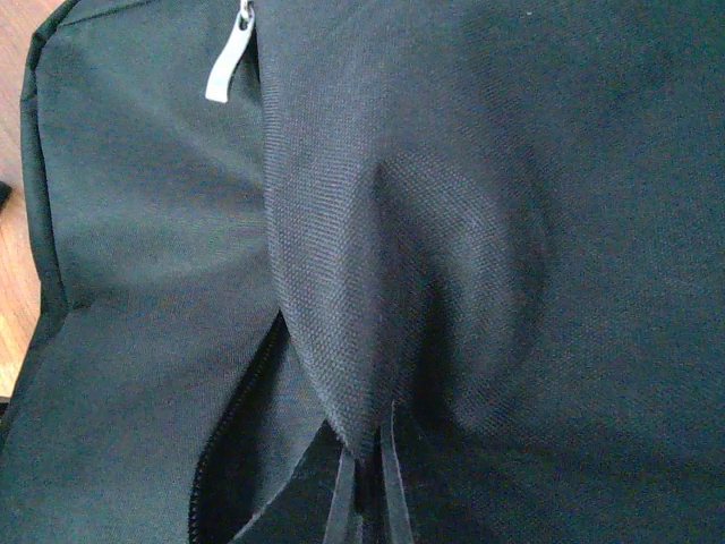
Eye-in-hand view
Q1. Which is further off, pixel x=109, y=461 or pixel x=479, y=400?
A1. Pixel x=109, y=461

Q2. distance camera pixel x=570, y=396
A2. 11.7 centimeters

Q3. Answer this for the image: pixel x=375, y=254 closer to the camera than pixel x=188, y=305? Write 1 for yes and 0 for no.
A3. 1

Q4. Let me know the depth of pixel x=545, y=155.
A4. 12.7 centimeters

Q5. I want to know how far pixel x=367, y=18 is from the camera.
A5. 10.9 centimeters

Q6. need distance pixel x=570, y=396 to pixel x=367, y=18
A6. 11.0 centimeters

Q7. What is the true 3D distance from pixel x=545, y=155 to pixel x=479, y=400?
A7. 7.1 centimeters

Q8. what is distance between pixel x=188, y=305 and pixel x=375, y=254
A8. 12.1 centimeters

